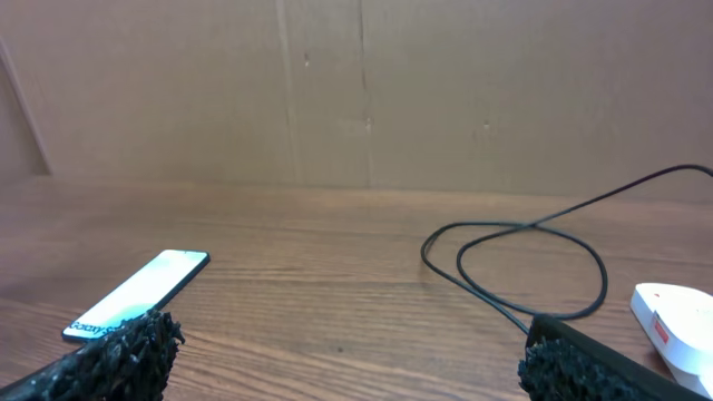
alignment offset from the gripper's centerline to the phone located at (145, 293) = Left by 9.5 inches / down by 7.8 inches
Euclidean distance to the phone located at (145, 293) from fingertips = 15.9 inches
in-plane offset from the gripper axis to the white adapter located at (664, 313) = Right by 9.4 inches / down by 4.8 inches
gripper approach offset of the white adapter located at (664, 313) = 5.7 inches
